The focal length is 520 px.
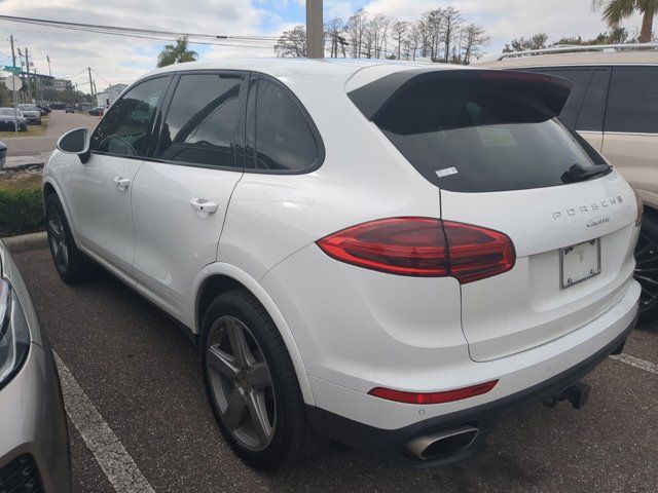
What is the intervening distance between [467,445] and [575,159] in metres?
1.31

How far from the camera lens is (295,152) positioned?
2.07m

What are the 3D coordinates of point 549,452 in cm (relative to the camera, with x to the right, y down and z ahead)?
(104, 97, 244)

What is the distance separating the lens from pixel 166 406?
2766 mm

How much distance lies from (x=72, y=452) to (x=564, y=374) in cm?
216

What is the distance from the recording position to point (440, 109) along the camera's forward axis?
1941 millimetres

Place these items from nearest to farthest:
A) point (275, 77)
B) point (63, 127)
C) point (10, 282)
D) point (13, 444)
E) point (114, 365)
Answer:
point (13, 444), point (10, 282), point (275, 77), point (114, 365), point (63, 127)

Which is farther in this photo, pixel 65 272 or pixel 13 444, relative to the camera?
pixel 65 272

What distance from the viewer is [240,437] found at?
231cm

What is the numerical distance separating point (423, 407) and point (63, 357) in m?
2.56

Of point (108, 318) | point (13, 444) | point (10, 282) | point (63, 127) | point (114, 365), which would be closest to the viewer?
point (13, 444)

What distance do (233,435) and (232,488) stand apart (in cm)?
22

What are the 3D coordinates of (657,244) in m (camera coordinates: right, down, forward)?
(2.27, -0.01, 3.57)

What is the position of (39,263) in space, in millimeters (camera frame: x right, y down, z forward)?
(-2871, 168, 5129)

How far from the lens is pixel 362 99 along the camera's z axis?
1903 millimetres

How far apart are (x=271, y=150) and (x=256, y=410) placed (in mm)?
1095

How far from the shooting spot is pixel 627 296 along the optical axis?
2359 millimetres

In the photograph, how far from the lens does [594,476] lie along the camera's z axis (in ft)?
7.50

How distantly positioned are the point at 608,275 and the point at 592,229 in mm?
328

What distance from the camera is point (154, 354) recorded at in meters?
3.32

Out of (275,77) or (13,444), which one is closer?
(13,444)

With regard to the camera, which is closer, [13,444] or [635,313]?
[13,444]

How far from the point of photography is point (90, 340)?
350cm
